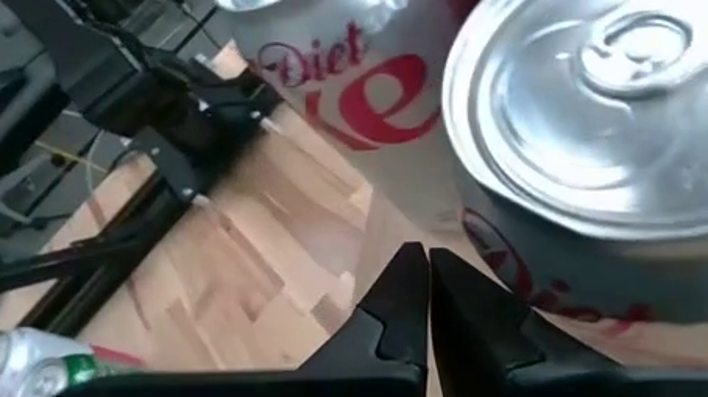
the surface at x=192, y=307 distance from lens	0.488m
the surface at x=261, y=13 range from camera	0.123m
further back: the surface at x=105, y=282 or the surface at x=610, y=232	The surface at x=105, y=282
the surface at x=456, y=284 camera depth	0.083m
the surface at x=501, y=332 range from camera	0.066m
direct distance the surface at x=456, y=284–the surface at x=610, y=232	0.025m
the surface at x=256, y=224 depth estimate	0.495m
